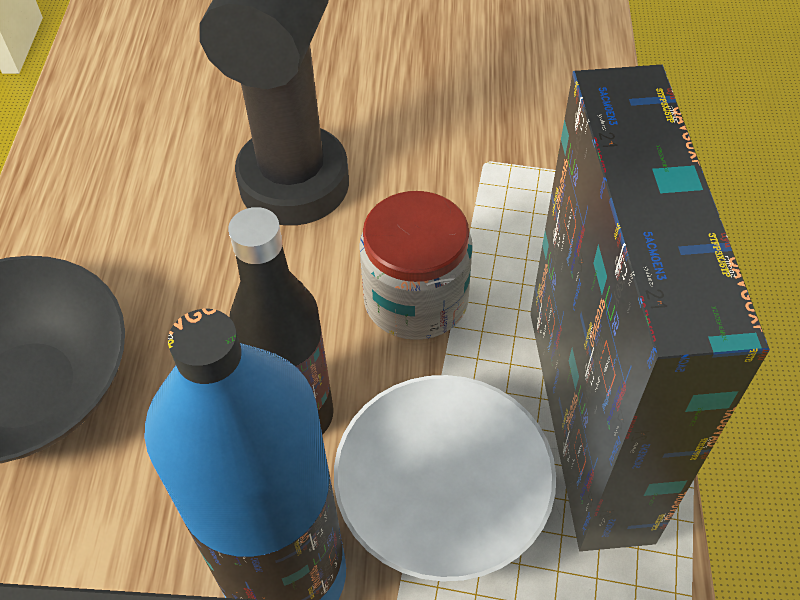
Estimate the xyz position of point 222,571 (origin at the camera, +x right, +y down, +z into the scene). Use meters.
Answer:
(-0.105, 0.160, 0.546)

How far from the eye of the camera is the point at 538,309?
2.454 ft

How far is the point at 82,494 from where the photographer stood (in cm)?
70.1

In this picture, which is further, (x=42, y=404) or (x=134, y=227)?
(x=134, y=227)

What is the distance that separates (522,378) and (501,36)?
0.424m

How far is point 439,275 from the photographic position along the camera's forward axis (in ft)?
2.321

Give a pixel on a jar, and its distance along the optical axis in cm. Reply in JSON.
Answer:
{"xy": [416, 264], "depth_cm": 70.0}

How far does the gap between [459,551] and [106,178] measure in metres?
0.492

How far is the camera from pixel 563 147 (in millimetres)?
612

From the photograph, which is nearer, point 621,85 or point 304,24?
point 621,85

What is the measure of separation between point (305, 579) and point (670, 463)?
232 millimetres

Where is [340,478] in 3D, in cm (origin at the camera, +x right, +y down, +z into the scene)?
(-4.2, 12.7, 66.1)

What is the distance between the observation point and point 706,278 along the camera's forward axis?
477mm

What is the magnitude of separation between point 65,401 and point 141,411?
0.203 feet

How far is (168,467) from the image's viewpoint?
1.477ft

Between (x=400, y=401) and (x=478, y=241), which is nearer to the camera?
(x=400, y=401)

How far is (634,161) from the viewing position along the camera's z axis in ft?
1.722

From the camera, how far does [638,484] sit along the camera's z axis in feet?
1.890
